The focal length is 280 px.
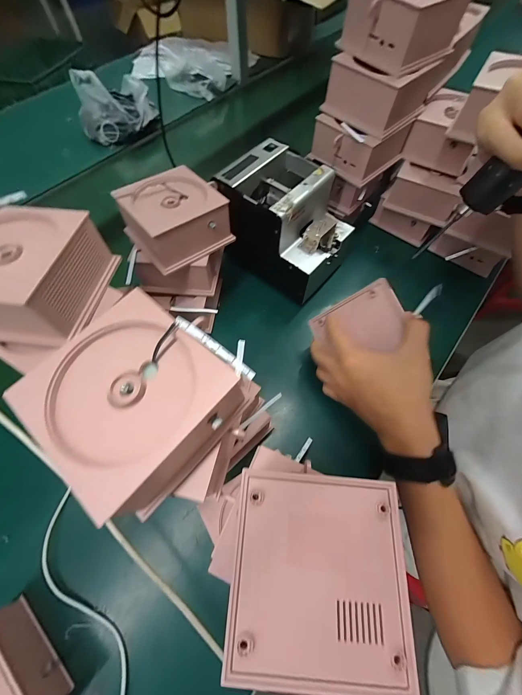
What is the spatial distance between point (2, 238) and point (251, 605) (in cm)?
33.5

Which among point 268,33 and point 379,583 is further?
point 268,33

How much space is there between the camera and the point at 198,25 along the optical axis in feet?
2.83

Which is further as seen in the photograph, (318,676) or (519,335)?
(519,335)

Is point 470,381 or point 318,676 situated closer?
point 318,676

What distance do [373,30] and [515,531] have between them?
0.54 metres

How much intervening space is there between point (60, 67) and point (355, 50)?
2.11m

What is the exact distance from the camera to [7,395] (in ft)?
0.56

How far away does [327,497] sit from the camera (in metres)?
0.20

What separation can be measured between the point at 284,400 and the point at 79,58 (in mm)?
2522

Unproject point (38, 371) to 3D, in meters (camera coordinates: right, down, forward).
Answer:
(-0.142, 0.015, 0.177)

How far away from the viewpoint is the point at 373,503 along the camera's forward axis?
0.19 m

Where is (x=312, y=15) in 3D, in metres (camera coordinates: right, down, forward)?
(0.157, -1.008, 0.841)

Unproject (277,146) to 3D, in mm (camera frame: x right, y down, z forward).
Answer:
(24, -292, 403)

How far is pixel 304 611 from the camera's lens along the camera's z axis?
0.557 feet

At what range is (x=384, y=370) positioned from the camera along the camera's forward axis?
0.29 metres

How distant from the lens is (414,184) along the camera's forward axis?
0.43 meters

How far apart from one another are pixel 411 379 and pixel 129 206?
0.36m

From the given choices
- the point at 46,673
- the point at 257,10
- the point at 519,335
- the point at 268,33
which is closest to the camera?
the point at 46,673

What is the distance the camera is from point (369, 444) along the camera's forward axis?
0.35 m

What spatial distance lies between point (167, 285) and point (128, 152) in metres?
0.53

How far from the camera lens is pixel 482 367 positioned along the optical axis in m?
0.37

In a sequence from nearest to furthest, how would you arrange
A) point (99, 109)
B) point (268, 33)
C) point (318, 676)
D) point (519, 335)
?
point (318, 676) < point (519, 335) < point (99, 109) < point (268, 33)
